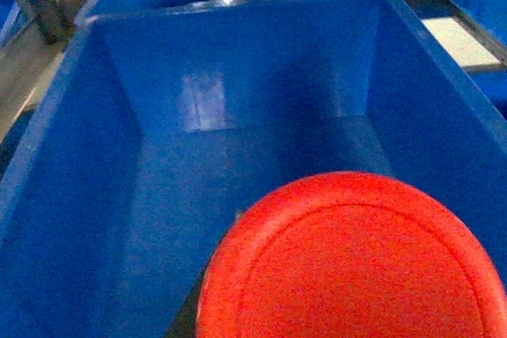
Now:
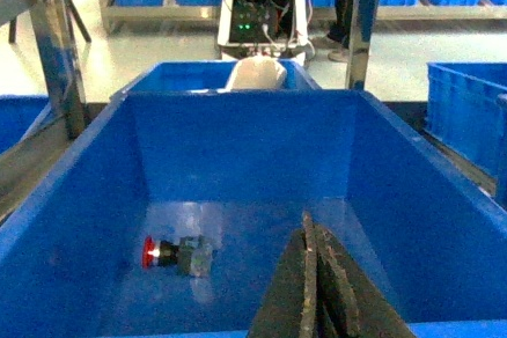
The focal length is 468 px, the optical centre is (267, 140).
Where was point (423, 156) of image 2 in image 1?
[475, 116]
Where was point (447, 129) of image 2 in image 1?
[479, 1]
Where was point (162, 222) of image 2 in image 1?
[161, 165]
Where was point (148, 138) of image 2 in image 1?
[130, 67]
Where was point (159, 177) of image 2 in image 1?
[150, 109]
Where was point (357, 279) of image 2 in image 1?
on the gripper
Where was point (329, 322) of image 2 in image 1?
on the gripper
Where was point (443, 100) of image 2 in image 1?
out of view
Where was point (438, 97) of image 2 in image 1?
out of view
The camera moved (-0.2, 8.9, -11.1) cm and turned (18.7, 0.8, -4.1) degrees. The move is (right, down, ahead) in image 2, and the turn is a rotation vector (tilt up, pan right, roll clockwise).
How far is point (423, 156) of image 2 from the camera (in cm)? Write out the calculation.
In image 1: (475, 116)
Lens distortion: small
With the camera's turn undone = (475, 116) rotated by (-18.7, -0.8, 4.1) degrees = (472, 287)
Parallax in y = 287 − 156 = 131 px
Pixels from centre = 287 − 140 = 147 px
Depth = (focal length × move down − pixels from centre × move ahead) ÷ parallax = (468 × 8.9 − 147 × (-11.1)) ÷ 131 = (4165.2 − (-1631.7)) ÷ 131 = 5796.9 ÷ 131 = 44.3 cm
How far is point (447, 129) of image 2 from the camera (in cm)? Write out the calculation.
In image 1: (479, 1)
Lens distortion: small
With the camera's turn undone = (479, 1) rotated by (-18.7, -0.8, 4.1) degrees = (467, 172)
Parallax in y = 172 − 129 = 43 px
Pixels from centre = 172 − 140 = 32 px
Depth = (focal length × move down − pixels from centre × move ahead) ÷ parallax = (468 × 8.9 − 32 × (-11.1)) ÷ 43 = (4165.2 − (-355.2)) ÷ 43 = 4520.4 ÷ 43 = 105.1 cm
